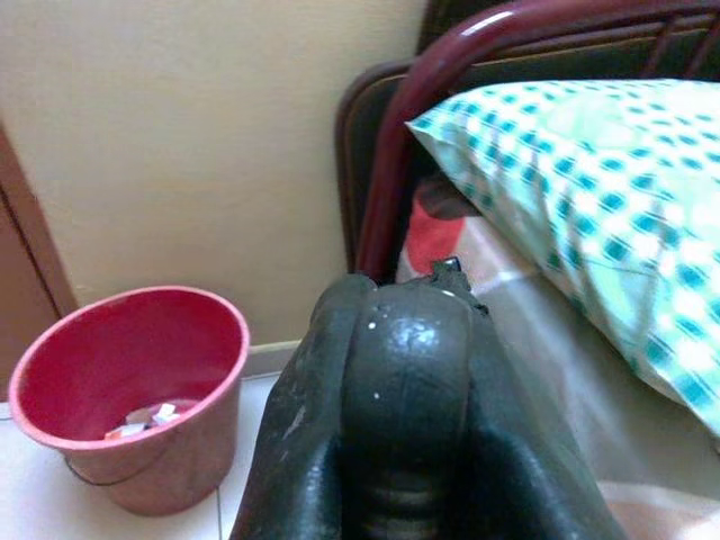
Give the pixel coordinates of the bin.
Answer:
[124, 383]

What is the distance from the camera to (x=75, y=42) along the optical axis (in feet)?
1.695

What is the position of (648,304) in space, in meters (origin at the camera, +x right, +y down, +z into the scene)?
(0.184, 0.025, 0.289)

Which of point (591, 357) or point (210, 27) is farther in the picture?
point (210, 27)

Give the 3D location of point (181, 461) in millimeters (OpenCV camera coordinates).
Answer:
(-248, 274, 631)

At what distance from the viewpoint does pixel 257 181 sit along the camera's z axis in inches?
26.28

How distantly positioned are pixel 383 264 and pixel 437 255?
0.163m

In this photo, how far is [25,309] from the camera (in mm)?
713

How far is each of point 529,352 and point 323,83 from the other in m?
0.426

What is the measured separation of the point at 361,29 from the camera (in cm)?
57.4

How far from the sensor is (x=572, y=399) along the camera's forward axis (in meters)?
0.349

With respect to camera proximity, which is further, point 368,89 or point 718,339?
point 368,89

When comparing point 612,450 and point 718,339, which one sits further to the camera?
point 612,450

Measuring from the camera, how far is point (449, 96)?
0.530m

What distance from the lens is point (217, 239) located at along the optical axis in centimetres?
71.3

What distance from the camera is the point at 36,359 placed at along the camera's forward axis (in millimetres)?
613

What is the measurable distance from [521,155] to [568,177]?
5.3cm

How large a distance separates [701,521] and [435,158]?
383 millimetres
